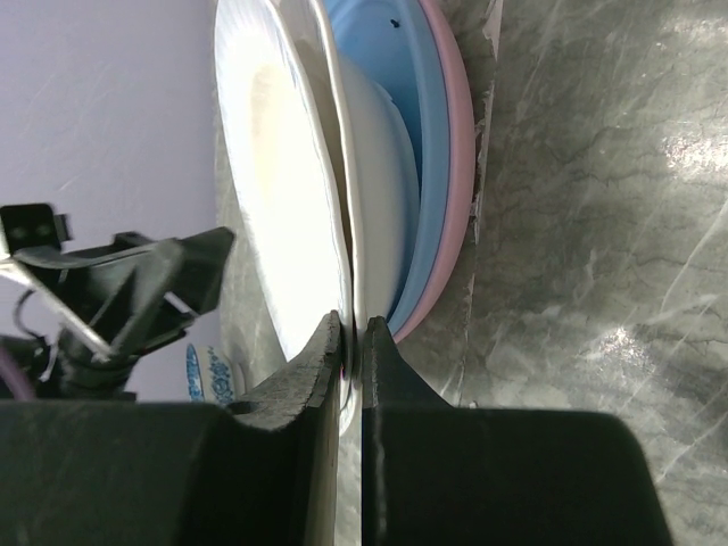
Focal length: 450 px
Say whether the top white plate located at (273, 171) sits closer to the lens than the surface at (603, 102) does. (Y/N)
N

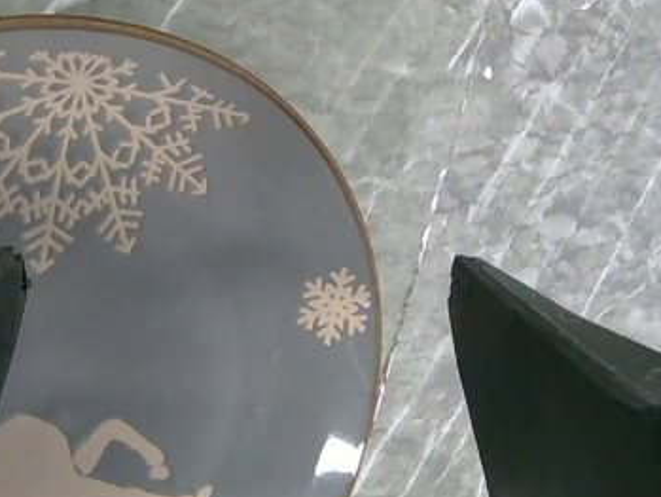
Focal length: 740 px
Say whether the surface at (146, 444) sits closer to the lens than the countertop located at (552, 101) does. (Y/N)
Y

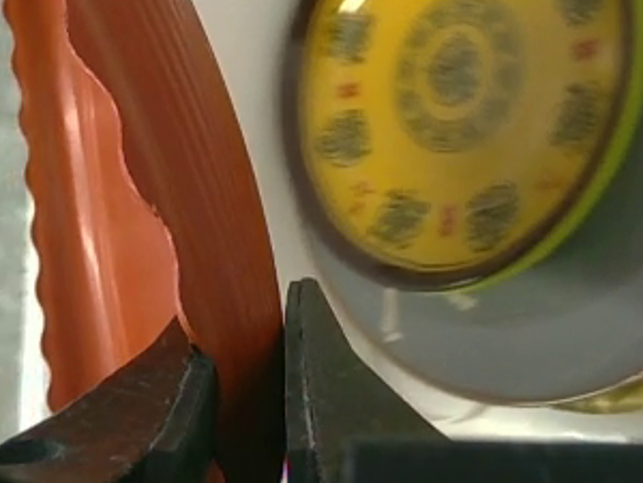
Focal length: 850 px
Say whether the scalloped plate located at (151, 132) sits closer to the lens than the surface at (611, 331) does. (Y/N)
Y

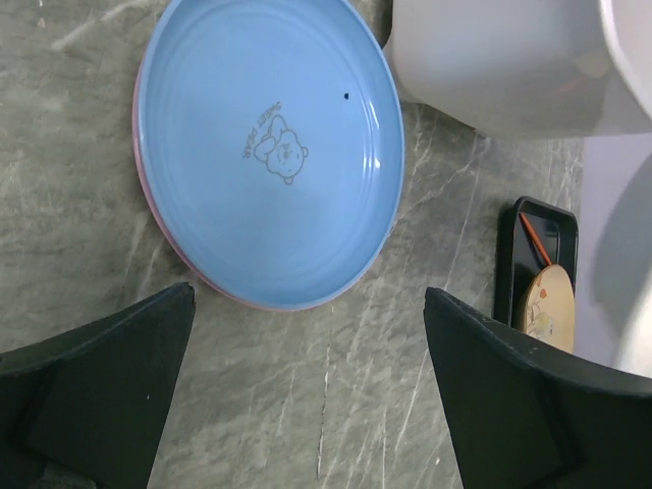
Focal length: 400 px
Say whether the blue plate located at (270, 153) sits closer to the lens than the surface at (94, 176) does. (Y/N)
N

